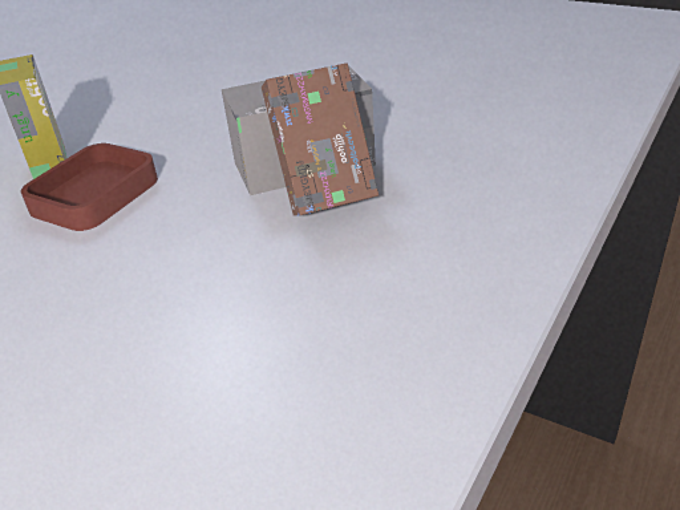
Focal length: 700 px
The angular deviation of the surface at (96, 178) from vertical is 90 deg.
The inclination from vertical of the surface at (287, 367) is 90 deg.
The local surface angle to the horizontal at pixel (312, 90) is 58 deg.
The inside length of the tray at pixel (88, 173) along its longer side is 67 mm.
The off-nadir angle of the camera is 53 deg.
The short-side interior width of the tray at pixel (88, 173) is 52 mm.
